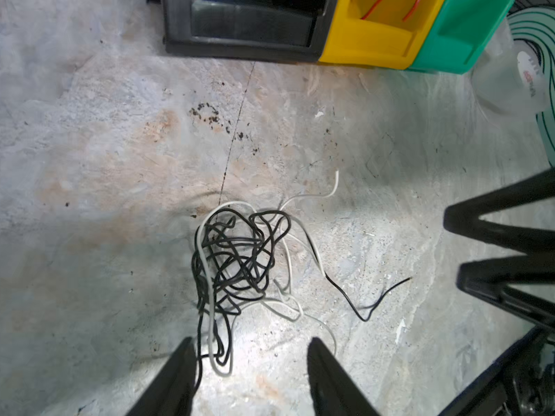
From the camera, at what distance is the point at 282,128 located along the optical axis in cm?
20.2

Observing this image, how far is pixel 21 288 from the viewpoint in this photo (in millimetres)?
103

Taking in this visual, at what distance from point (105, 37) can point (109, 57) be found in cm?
1.3

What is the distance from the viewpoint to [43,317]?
0.106m

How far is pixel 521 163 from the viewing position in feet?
1.425

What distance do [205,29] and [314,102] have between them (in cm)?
11.5

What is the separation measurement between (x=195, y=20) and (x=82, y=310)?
166 mm

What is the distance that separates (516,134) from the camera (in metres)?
0.444

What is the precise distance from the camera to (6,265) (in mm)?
102

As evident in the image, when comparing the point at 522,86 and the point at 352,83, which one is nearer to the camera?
the point at 352,83

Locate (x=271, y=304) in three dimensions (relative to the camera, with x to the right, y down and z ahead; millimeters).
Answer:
(-5, 67, 171)

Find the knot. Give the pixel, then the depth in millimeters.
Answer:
[232, 259], 161 millimeters

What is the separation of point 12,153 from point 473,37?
440mm

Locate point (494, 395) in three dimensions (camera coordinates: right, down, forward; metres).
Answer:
(0.243, 0.198, 0.289)

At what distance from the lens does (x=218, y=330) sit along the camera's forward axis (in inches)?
5.87

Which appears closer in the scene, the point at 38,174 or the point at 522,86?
the point at 38,174

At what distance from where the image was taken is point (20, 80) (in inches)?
4.59

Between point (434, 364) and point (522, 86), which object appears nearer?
point (434, 364)
